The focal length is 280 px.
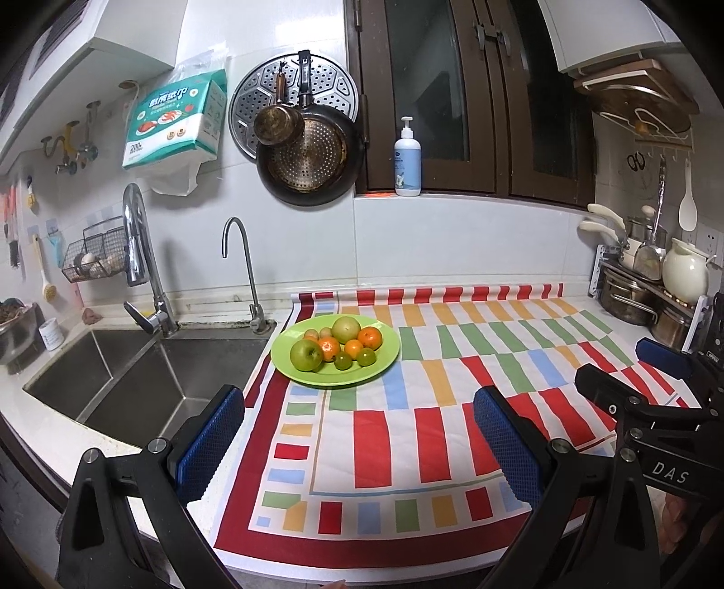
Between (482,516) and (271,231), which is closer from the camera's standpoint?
(482,516)

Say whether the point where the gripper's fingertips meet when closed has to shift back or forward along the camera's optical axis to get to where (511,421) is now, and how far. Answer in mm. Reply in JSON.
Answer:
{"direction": "back", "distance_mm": 50}

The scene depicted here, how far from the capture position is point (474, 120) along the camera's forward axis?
21.41 inches

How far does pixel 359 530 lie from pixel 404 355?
30.2 centimetres

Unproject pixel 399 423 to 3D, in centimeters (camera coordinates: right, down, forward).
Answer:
(5.2, 14.7, 32.9)

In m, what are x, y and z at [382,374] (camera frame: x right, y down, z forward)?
(0.037, 0.103, 0.421)

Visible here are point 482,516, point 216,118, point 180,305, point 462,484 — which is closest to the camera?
point 482,516

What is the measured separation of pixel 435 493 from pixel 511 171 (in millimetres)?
739

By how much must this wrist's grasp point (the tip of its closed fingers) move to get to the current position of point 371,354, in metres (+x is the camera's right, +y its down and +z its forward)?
(0.021, 0.037, 0.298)

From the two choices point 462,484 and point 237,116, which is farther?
point 237,116

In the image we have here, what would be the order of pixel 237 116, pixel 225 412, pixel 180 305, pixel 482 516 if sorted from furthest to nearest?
pixel 180 305
pixel 237 116
pixel 482 516
pixel 225 412

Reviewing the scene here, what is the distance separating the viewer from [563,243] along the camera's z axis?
0.60 m

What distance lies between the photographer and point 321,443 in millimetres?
305

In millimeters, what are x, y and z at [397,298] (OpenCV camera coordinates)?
(90, -23, 649)

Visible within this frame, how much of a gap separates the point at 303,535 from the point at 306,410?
0.588ft

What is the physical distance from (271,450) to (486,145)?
781mm

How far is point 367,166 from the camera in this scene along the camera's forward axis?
0.61 meters

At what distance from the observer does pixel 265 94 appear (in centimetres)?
45.8

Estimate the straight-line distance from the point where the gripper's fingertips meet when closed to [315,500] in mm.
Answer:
197

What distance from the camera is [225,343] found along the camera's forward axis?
574 millimetres

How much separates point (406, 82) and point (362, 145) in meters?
0.24

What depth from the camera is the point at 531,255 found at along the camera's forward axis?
2.049 feet

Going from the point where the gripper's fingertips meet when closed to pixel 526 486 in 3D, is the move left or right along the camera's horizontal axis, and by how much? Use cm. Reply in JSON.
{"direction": "right", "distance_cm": 5.1}

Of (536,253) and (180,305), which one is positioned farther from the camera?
(180,305)

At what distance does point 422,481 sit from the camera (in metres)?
0.25

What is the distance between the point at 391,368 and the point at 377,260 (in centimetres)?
28.8

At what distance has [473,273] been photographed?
64.9 cm
